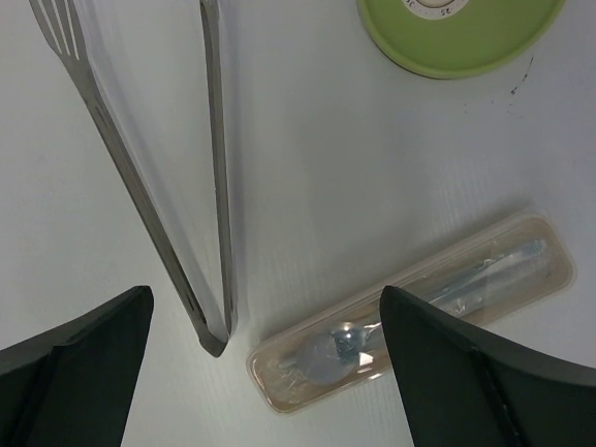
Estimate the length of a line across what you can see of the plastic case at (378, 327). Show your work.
Physical size ≈ 20.4 cm
Endpoints: (257, 386), (560, 241)
Size in the image = √((560 - 257)² + (386 - 241)²) = 336 px
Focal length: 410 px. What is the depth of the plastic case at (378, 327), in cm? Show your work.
Distance from the camera = focal length × physical size / size in the image = 410 × 20.4 / 336 = 24.9 cm
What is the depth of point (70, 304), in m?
0.304
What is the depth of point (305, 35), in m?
0.254
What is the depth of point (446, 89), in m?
0.245
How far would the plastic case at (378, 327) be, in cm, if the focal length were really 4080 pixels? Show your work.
Distance from the camera = focal length × physical size / size in the image = 4080 × 20.4 / 336 = 247.7 cm
